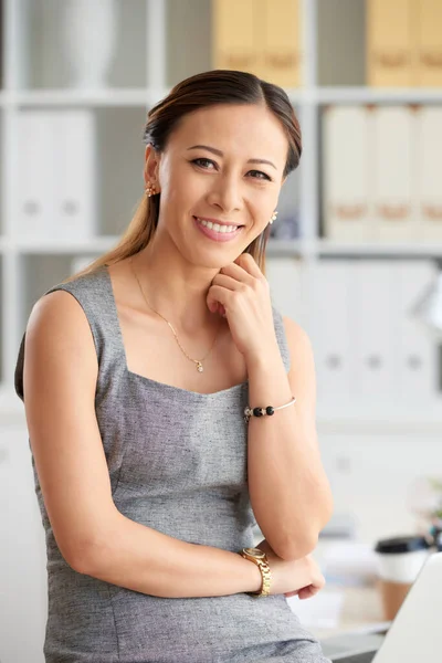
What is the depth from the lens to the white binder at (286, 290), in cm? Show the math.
Opposite edges: (296, 259), (295, 322)
Real size across the view ~ 21.1 cm
Apparent size = sqrt((296 - 295)**2 + (322 - 259)**2) = 63 px
Focal length ~ 1650 px
Distance from the camera = focal length * real size / apparent size = 1650 * 21.1 / 63 = 552.6 cm
